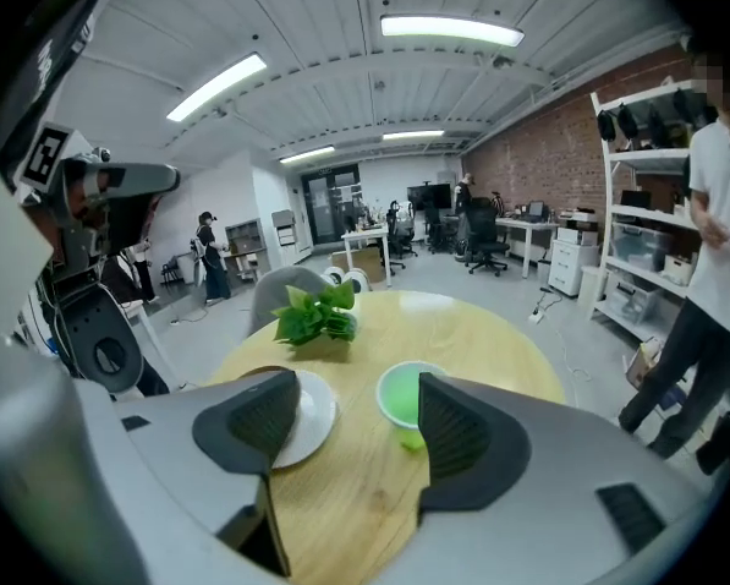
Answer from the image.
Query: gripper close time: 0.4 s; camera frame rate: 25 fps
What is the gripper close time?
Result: The gripper close time is 0.4 s.
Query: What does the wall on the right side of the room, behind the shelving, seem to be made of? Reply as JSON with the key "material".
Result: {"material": "brick"}
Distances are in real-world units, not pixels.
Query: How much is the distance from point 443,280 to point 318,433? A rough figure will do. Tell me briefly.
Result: ~9ft
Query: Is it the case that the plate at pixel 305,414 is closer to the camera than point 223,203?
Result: yes
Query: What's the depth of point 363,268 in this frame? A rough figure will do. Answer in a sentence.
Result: That's 8ft.
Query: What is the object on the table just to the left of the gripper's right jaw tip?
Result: It is a cup that looks light green inside.
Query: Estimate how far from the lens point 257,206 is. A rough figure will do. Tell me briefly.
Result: 10ft.
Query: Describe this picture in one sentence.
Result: A robot gripper reaches over a round wooden table with a plate, a cup and a green leafy plant on it, in a workshop-like office with several people in the background.
